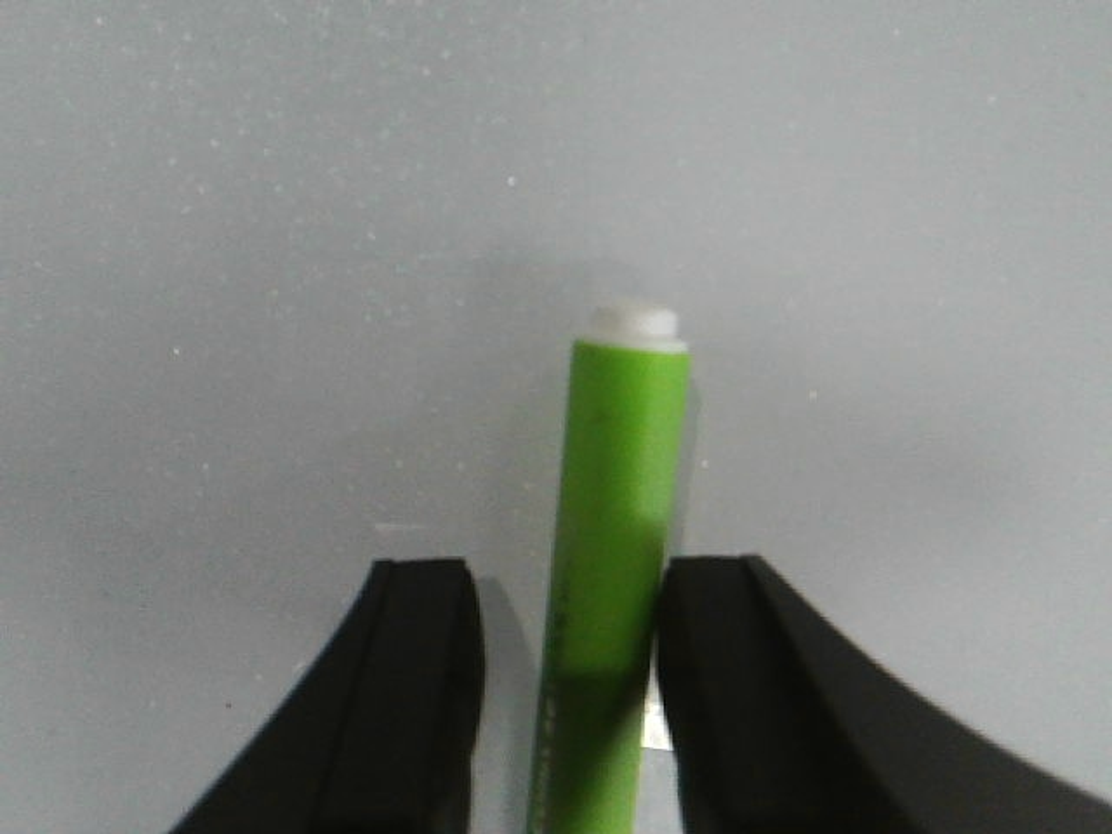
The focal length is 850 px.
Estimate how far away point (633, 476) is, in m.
0.102
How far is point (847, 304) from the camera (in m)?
0.122
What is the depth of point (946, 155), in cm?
11.9
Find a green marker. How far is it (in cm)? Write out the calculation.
Pixel: (628, 395)
Opposite edges: (553, 565), (657, 575)
Size in the image = √((657 - 553)² + (575 - 565)²) = 104 px
True size ≈ 1.3 cm
Depth = focal length × true size / size in the image = 850 × 1.3 / 104 = 10.6 cm
